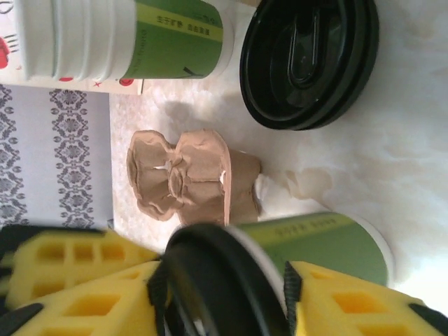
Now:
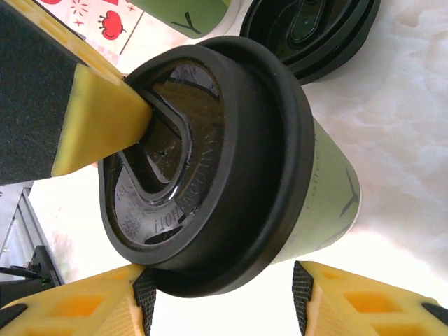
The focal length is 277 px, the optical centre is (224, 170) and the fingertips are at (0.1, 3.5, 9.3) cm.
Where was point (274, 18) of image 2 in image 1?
[270, 54]
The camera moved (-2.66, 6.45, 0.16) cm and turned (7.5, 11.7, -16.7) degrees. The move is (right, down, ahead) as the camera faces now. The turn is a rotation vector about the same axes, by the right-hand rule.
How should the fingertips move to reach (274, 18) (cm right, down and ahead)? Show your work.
Match in image 1: (270, 54)
Lens distortion: small
With the camera's turn undone = (270, 54) rotated by (-7.5, -11.7, 16.7) degrees = (237, 105)
Parallax in y = 105 − 18 = 87 px
Pixels from centre = 105 − 170 = -65 px
Depth = (focal length × move down − pixels from centre × move ahead) / parallax = (277 × 6.45 − (-65) × 0.16) / 87 = (1786.65 − (-10.4)) / 87 = 1797.05 / 87 = 20.7 cm
Right of the camera ≈ 3.8 cm
Down from the camera ≈ -11.5 cm
From the fingertips = (right, down, depth) − fingertips = (3.8, -11.5, 20.7) − (0.1, 3.5, 9.3) = (3.7, -15.0, 11.4) cm
Between the fingers? no
